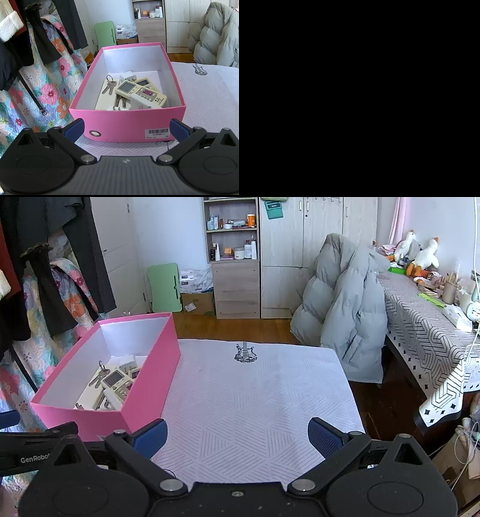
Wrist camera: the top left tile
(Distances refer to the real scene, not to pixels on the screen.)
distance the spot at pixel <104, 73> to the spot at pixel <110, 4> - 2112 millimeters
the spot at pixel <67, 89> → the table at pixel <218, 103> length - 1087 millimeters
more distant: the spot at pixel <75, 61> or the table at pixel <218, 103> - the spot at pixel <75, 61>
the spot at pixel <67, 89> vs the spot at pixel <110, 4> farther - the spot at pixel <110, 4>
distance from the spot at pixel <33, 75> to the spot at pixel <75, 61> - 567 millimeters
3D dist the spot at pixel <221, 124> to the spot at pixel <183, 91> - 157 millimeters
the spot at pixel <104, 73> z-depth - 458 millimeters
